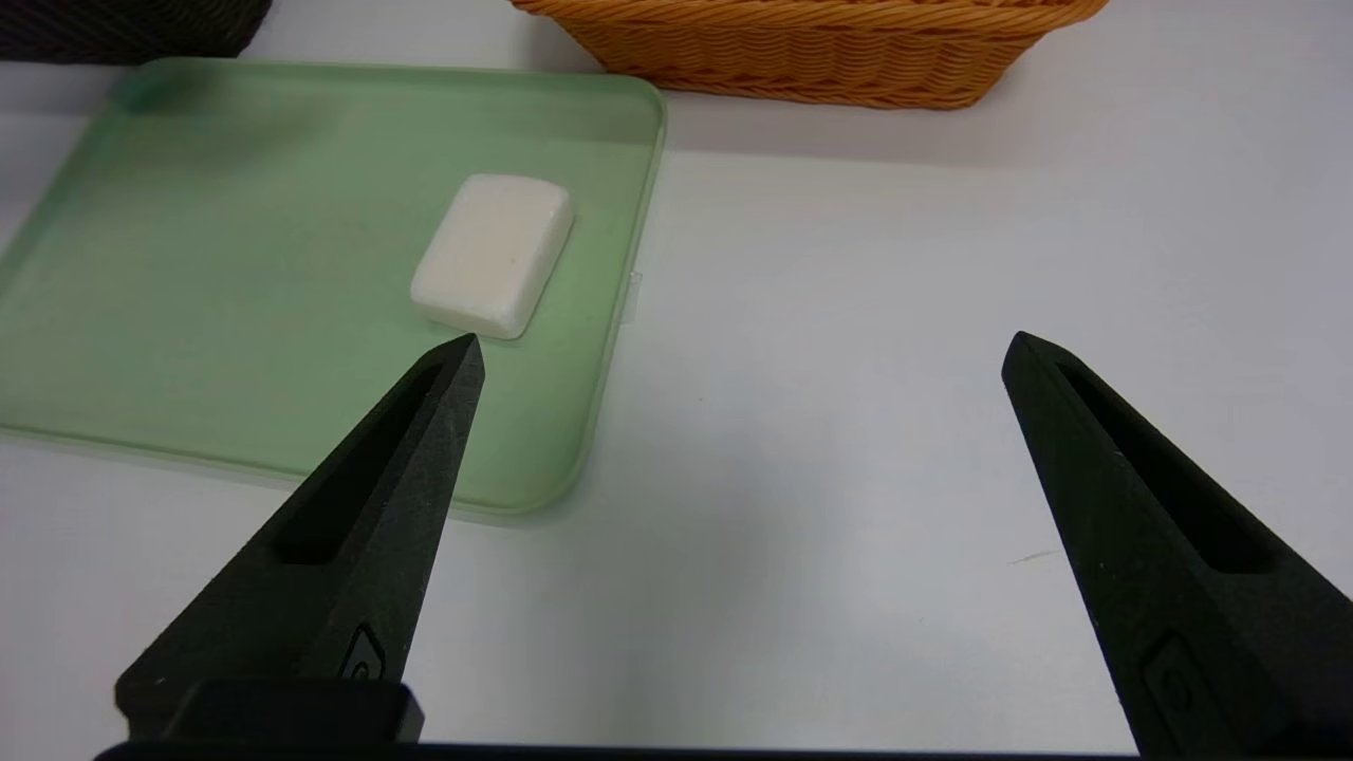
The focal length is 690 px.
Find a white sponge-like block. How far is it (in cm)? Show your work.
Location: (486, 265)
Endpoints: (440, 227), (548, 277)
Apparent size = sqrt((548 - 440)**2 + (277 - 227)**2) = 119 px
Real size ~ 6.2 cm
Depth = focal length * real size / apparent size = 690 * 6.2 / 119 = 35.9 cm
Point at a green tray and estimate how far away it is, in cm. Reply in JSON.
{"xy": [214, 329], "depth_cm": 37.9}
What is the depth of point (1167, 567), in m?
0.074
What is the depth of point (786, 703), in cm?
27.2
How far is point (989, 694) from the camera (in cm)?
26.6
